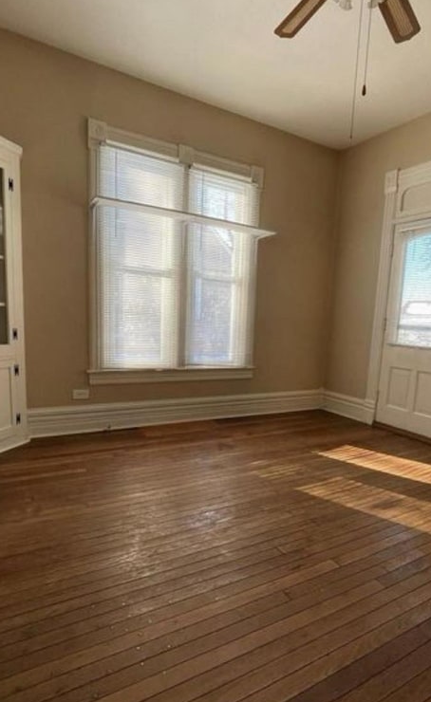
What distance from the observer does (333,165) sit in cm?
503

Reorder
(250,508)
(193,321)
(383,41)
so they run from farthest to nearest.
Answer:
(193,321)
(383,41)
(250,508)

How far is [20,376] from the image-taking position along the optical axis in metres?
3.57

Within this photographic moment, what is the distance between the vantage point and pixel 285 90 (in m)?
3.83

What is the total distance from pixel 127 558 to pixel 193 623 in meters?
0.54

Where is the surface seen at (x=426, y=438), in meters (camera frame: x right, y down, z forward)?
(2.08, 0.87, 3.82)

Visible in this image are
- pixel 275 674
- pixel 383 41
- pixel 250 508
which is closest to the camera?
pixel 275 674

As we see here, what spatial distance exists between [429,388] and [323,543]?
2.45 m

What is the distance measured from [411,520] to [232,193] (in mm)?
3495

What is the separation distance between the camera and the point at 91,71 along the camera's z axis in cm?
372

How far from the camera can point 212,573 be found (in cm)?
180

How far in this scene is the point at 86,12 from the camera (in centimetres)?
310

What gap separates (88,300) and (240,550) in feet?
8.68

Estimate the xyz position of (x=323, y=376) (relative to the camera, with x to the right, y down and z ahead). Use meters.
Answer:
(1.41, 0.34, 5.21)

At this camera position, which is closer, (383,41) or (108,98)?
(383,41)

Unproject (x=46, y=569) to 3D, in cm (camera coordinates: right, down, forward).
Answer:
(-75, 98, 184)

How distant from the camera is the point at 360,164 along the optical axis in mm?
4748

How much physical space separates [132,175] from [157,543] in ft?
10.5

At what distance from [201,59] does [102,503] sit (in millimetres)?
3422

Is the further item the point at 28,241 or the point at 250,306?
the point at 250,306

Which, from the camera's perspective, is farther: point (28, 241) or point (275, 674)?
point (28, 241)

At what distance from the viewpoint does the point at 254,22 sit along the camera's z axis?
3.00 m

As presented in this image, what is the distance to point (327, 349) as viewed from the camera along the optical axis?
17.0 feet
